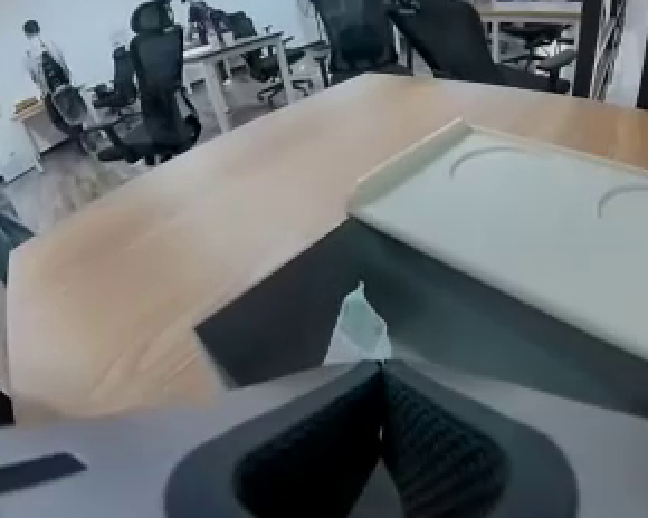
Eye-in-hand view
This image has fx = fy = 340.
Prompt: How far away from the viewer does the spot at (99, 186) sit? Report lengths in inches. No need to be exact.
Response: 105 in.

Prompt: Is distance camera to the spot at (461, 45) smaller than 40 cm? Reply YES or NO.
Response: NO.

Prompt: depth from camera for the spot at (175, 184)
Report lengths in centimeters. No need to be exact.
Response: 48 cm.

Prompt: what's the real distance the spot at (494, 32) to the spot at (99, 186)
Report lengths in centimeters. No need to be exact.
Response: 411 cm.

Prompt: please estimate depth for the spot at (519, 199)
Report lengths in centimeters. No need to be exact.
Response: 18 cm.

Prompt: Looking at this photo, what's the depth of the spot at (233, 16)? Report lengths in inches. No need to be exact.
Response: 181 in.

